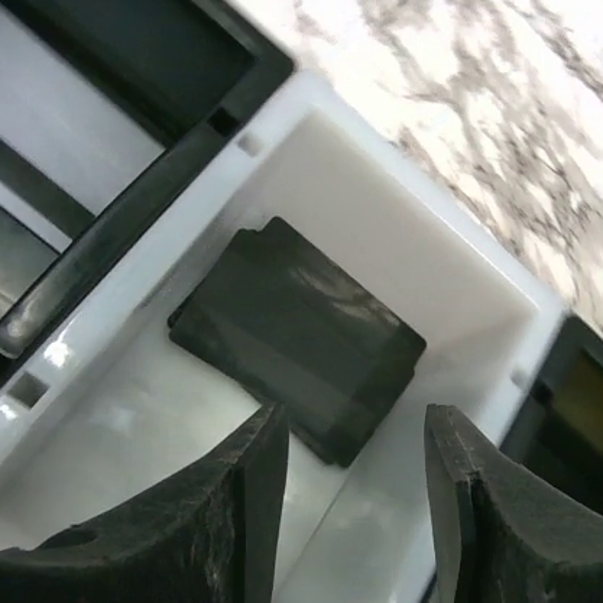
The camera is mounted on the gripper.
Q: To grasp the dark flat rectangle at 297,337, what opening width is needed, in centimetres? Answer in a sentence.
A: The real-world width of the dark flat rectangle at 297,337 is close to 6.1 centimetres.
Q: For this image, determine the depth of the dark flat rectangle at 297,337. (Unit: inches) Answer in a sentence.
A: The camera is separated from the dark flat rectangle at 297,337 by 9.9 inches.
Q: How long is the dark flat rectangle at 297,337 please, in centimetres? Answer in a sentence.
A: The longest measurement of the dark flat rectangle at 297,337 is around 9.0 centimetres.
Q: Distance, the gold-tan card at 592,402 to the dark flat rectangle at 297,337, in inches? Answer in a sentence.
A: The distance of the gold-tan card at 592,402 from the dark flat rectangle at 297,337 is about 4.6 inches.
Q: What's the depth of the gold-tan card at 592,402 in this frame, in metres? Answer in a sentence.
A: The z-distance from the camera to the gold-tan card at 592,402 is 0.241 metres.
